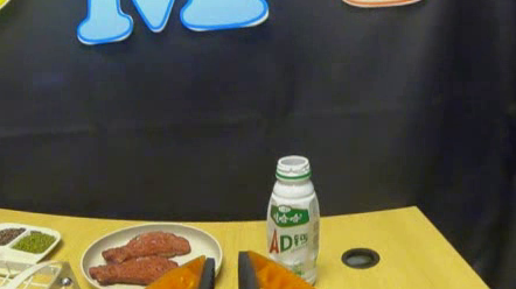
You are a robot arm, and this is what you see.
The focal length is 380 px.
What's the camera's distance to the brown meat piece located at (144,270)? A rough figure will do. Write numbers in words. forty-five centimetres
